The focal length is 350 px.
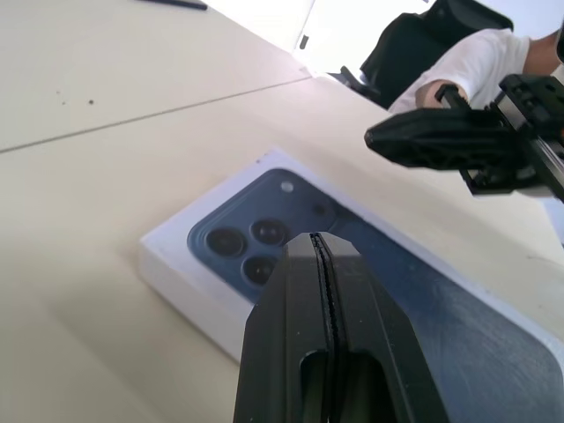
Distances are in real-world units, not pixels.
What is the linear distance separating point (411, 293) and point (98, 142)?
203mm

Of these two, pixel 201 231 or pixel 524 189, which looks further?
pixel 524 189

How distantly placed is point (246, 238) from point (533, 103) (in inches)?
6.17

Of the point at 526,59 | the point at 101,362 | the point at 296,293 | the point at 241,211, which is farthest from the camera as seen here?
the point at 526,59

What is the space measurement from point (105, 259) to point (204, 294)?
0.191ft

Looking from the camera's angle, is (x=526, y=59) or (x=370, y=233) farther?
(x=526, y=59)

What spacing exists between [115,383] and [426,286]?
0.137 m

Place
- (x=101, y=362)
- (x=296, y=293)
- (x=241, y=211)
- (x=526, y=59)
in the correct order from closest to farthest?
(x=296, y=293) < (x=101, y=362) < (x=241, y=211) < (x=526, y=59)

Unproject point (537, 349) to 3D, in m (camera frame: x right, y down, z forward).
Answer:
(0.119, 0.064, 0.160)

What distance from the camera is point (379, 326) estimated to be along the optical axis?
0.205 feet

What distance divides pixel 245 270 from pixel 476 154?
0.455 feet

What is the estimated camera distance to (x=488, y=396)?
13.0 centimetres

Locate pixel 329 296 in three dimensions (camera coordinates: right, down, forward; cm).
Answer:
(0.9, 1.6, 6.8)

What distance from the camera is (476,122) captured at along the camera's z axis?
184 mm

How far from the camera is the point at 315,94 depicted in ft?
1.664

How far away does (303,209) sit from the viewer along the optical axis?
0.176 metres

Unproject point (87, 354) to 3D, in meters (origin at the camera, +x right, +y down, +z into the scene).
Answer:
(-0.071, 0.051, 0.124)

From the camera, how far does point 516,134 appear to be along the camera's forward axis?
0.178 meters

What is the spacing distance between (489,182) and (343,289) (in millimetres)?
182

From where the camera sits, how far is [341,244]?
0.087 m

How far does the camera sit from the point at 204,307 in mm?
135

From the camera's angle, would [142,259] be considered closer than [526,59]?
Yes

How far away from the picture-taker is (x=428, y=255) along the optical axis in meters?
0.185
